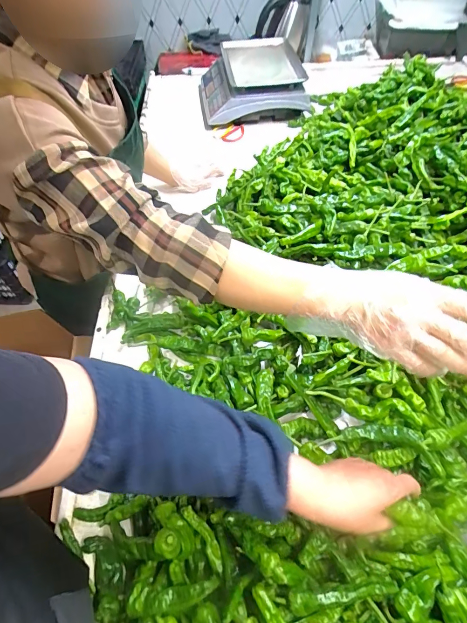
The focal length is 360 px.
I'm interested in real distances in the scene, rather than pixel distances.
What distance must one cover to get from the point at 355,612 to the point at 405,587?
0.06 meters

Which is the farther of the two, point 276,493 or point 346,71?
point 346,71

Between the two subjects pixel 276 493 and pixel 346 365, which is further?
pixel 346 365

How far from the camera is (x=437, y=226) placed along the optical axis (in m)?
0.70

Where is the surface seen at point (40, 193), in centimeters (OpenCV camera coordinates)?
(-22.5, -13.7, 42.0)

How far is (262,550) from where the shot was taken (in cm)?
38.1

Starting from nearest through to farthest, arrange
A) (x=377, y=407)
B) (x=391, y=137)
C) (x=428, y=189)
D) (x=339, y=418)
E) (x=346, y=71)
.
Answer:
(x=377, y=407) → (x=339, y=418) → (x=428, y=189) → (x=391, y=137) → (x=346, y=71)

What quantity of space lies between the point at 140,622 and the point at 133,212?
0.45 m

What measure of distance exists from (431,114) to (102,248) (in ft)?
2.96

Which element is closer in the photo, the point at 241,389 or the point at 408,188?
the point at 241,389

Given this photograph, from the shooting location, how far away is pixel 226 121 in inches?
43.93

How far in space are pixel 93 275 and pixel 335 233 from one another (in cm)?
47.3

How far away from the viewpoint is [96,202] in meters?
0.41

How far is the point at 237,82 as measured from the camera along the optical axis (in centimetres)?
112.5

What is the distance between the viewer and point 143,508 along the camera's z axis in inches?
19.17

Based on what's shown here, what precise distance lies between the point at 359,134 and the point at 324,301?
73.0 centimetres

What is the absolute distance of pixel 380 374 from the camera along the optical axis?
542 millimetres

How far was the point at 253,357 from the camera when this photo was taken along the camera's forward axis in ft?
1.99

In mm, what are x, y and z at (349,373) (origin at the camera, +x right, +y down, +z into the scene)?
(183, 98, 572)

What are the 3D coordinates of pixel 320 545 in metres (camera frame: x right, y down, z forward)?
(0.104, 0.280, 0.432)

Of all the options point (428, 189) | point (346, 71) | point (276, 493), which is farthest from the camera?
point (346, 71)

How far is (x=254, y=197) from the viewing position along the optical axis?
0.81 meters

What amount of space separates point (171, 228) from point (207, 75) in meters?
1.11
